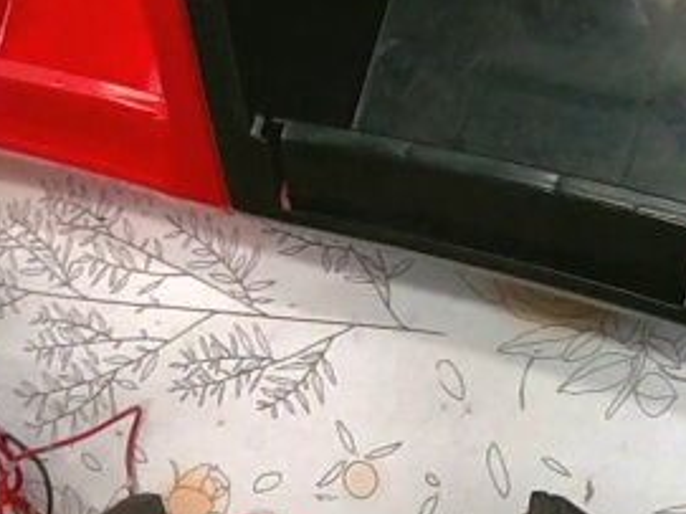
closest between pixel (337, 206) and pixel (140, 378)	Pixel (337, 206)
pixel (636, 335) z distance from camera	23 cm
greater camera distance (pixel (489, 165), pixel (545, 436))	Pixel (545, 436)
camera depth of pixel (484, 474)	23 cm
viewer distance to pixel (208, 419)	26 cm
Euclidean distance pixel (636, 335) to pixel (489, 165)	6 cm
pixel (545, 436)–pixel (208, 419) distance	9 cm
